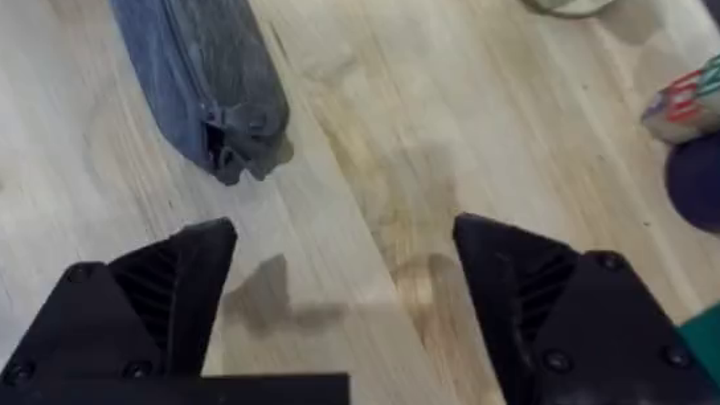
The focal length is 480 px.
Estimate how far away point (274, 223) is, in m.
0.329
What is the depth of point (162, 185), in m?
0.327
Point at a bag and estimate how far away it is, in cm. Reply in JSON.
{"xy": [184, 44], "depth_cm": 25.3}
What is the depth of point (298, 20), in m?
0.352
